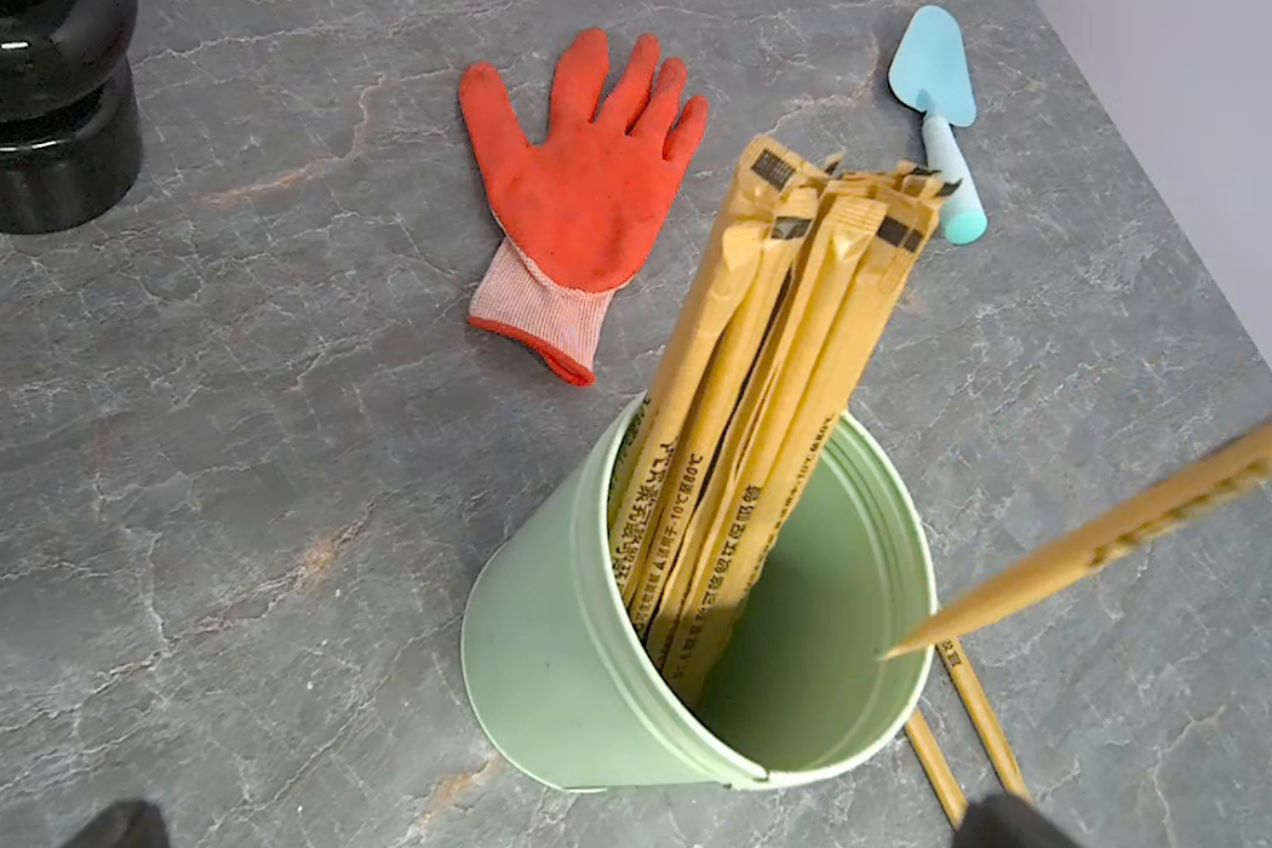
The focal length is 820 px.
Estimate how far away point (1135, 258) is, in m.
0.60
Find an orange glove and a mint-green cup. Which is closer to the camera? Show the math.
Orange glove: at (582, 194), depth ≈ 44.2 cm
Mint-green cup: at (582, 714), depth ≈ 23.3 cm
Comparison: 23.3 < 44.2
Closer to the camera: mint-green cup
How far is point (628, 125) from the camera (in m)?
0.48
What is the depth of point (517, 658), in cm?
26.6
